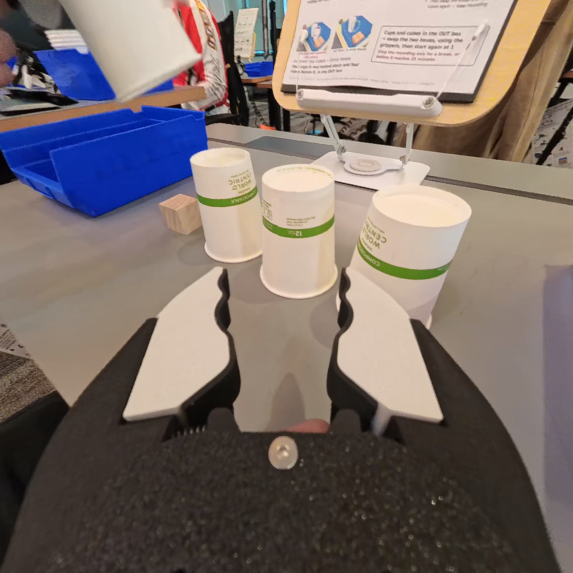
Operator: Could you estimate how far the spot at pixel column 464, row 163 is from the camera in inches? Tell me briefly.
Robot: About 20.0 in from the camera.
Operator: Could you estimate how far the spot at pixel column 244, row 216 is from the camera in inches? Tell me briefly.
Robot: About 10.7 in from the camera.
Operator: Could you estimate how far the spot at pixel column 260, row 376 is from the camera in inches? Tell me briefly.
Robot: About 7.7 in from the camera.
Operator: Could you estimate how far the spot at pixel column 514, row 347 is from the camera in inches? Tell me briefly.
Robot: About 8.1 in from the camera.
Operator: Could you estimate how far the spot at pixel column 546, row 96 is from the camera in inches? Tell me briefly.
Robot: About 43.5 in from the camera.
Operator: Could you estimate how far the spot at pixel column 249, row 327 is from the camera in inches? Tell me briefly.
Robot: About 9.1 in from the camera.
Operator: Depth reading at the spot at pixel column 460, row 195 in inches? Tell me briefly.
Robot: Somewhere near 15.9 in.
